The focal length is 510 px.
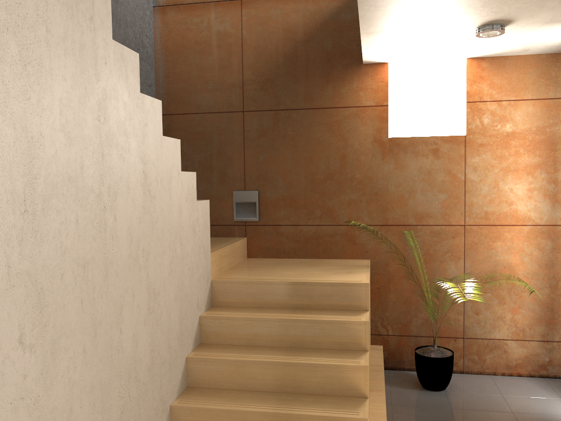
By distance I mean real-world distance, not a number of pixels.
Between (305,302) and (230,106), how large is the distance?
191 centimetres

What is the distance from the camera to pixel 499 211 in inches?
160

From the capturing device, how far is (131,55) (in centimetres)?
234

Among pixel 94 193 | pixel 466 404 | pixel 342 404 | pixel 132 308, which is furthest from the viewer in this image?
pixel 466 404

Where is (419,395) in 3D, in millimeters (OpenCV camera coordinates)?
(1018, 1359, 3764)

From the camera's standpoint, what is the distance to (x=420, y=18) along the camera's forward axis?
9.96 feet

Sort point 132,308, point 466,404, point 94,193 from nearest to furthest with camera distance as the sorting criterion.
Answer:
point 94,193, point 132,308, point 466,404

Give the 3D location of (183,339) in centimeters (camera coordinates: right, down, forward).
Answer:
(-56, 74, 295)

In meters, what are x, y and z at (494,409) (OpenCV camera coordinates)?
(1.47, 1.36, 3.53)

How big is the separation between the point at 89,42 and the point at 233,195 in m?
2.50

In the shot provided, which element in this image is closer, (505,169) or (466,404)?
(466,404)

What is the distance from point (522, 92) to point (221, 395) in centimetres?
314

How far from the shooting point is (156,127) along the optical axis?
2.61 m

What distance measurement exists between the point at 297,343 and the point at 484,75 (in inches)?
100

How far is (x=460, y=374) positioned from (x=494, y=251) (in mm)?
1038

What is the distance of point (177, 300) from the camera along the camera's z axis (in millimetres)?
2861

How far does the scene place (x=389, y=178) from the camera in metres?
4.20

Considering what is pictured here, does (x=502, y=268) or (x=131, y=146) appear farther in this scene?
(x=502, y=268)

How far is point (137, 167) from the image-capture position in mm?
2387

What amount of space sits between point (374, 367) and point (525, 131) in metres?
2.15

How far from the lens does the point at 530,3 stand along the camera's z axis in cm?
282

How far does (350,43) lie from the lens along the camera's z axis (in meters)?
4.19

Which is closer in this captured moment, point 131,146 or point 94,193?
point 94,193
